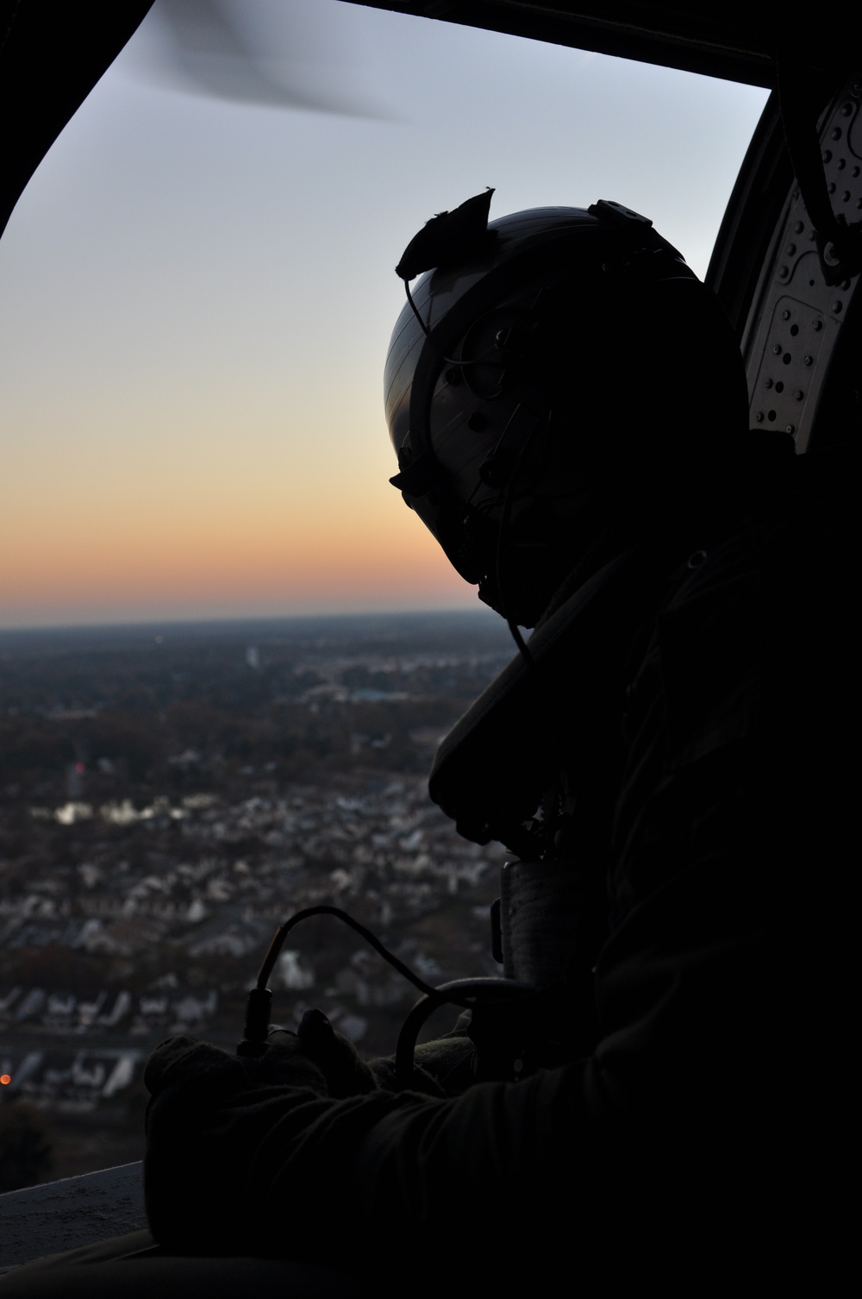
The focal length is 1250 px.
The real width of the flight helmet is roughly 273 mm.
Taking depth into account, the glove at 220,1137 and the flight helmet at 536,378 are 556 mm apart.
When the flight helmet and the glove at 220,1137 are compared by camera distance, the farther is the flight helmet.
